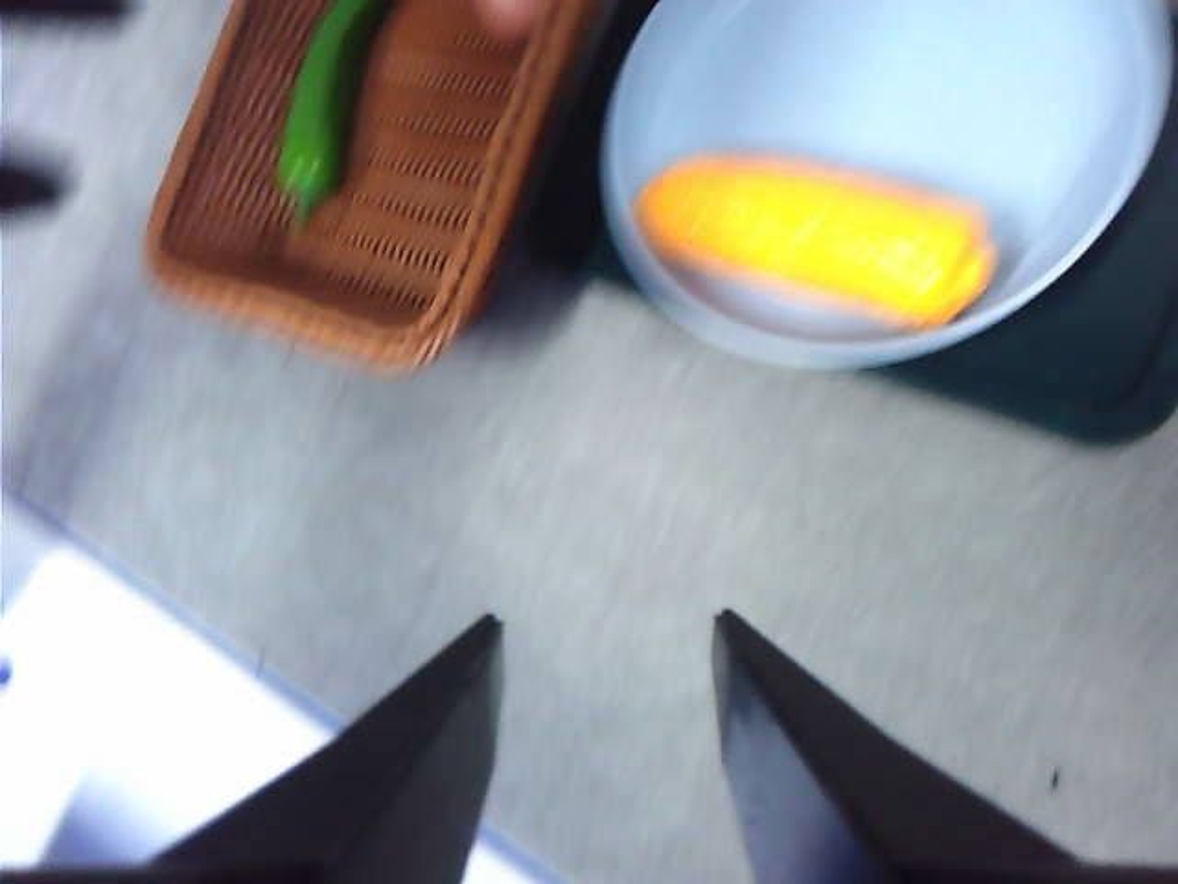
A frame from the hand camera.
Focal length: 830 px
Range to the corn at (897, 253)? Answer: 28.6 centimeters.
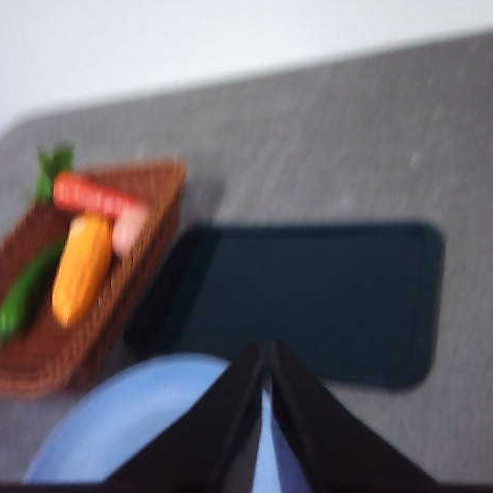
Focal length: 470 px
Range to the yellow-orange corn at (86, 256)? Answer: 46.8 centimeters.
